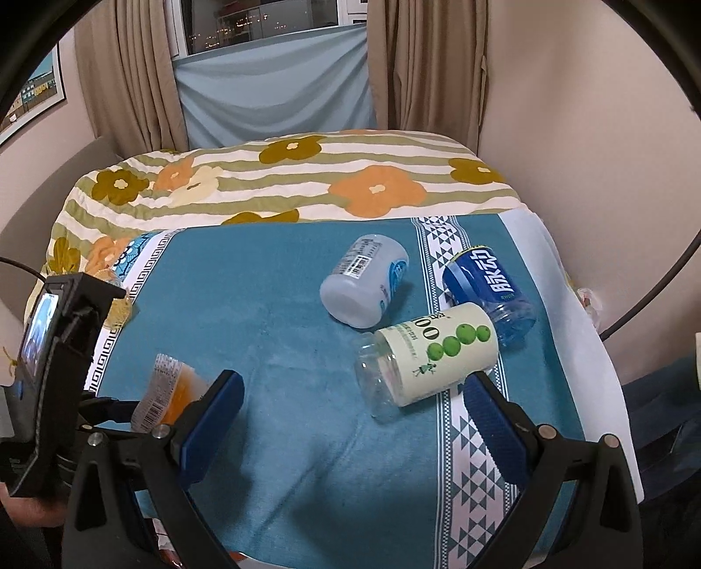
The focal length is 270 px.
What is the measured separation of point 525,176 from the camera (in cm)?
81.6

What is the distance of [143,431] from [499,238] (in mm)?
450

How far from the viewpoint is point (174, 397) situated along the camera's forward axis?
0.517ft

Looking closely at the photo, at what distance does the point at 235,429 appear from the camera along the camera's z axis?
199 mm

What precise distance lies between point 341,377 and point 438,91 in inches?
55.81

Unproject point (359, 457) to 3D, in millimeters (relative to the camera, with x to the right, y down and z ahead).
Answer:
(7, 124, 185)

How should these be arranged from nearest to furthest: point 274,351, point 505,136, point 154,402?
point 154,402, point 274,351, point 505,136

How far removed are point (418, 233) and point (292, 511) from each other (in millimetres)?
337

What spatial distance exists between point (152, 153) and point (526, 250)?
5.604ft

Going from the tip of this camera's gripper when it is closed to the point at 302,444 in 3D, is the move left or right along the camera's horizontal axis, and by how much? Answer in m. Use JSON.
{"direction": "left", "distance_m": 0.041}

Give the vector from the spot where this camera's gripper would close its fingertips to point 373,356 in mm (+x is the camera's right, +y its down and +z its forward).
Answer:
(19, 14, 104)

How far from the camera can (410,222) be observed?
367 millimetres

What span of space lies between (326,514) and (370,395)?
10.9 cm

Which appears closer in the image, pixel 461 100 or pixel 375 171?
pixel 375 171

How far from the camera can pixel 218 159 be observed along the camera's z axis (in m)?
0.93

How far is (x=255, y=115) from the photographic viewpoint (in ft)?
3.87

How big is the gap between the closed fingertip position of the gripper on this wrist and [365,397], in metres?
0.10

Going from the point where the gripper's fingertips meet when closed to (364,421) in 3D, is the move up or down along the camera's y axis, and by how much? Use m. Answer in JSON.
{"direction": "down", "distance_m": 0.063}

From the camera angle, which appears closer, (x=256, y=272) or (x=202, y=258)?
(x=256, y=272)

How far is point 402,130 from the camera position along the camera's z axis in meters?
1.20

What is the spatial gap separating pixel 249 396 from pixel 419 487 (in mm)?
164

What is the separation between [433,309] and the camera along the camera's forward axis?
267 mm

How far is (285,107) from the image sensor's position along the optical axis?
1166 millimetres

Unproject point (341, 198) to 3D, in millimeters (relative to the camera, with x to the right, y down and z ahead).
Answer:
(-26, -286, 727)

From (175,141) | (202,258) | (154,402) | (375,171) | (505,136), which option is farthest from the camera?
(175,141)

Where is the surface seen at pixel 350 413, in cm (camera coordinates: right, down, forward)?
(0.0, 9.4, 20.8)

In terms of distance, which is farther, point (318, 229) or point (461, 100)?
point (461, 100)
